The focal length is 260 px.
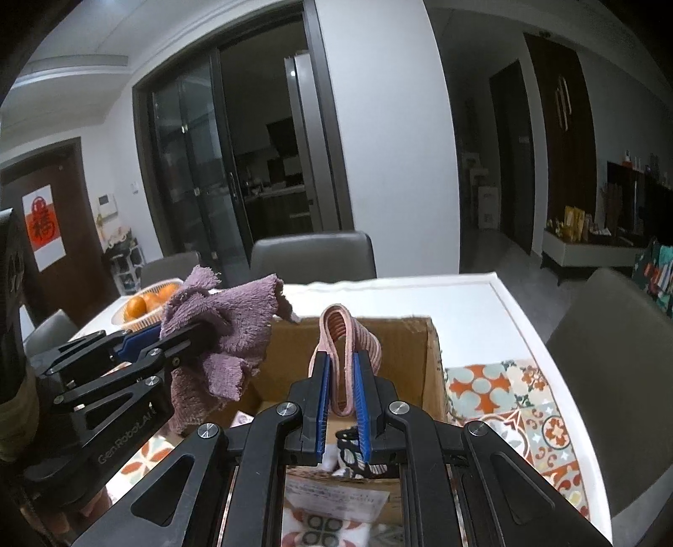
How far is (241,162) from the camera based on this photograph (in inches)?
130.18

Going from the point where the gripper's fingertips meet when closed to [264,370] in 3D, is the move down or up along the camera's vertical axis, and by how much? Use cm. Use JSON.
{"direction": "down", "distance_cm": 6.0}

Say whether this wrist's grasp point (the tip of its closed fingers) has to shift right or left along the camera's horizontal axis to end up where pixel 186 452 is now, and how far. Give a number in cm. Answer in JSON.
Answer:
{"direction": "left", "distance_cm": 4.4}

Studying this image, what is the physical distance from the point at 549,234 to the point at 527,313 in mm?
850

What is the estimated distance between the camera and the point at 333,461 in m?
0.223

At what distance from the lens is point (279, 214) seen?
334.9 centimetres

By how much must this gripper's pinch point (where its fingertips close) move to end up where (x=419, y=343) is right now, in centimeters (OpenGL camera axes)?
(7.1, -1.2, -9.5)

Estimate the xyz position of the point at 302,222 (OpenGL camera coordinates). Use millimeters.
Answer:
(-500, 892, -3324)

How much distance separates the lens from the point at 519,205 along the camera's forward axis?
7.540 ft

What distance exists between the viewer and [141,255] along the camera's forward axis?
175.8 cm

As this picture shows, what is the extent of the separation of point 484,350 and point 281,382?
0.302 metres

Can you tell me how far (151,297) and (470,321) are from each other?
797 mm

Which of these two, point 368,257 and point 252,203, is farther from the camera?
point 252,203

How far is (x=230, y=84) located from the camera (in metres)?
2.206

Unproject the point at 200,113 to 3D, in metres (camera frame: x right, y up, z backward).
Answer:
(-0.946, 1.193, -1.259)

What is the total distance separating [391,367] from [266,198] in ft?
11.376

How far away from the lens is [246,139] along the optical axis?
3.057m

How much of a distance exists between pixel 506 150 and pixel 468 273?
1.753 m

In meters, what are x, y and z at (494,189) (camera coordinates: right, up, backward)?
(1.965, 1.277, -2.698)

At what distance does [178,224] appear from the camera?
1723 mm

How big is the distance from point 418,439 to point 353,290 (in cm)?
53.2

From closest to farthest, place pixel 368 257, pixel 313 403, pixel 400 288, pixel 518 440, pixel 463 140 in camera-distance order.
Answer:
1. pixel 313 403
2. pixel 518 440
3. pixel 400 288
4. pixel 368 257
5. pixel 463 140

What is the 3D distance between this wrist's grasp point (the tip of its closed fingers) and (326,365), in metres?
0.024

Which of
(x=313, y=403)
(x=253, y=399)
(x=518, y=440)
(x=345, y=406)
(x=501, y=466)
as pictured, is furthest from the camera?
(x=253, y=399)

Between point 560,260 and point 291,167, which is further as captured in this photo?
point 291,167

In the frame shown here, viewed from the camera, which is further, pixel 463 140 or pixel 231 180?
pixel 463 140

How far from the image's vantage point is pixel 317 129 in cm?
126.4
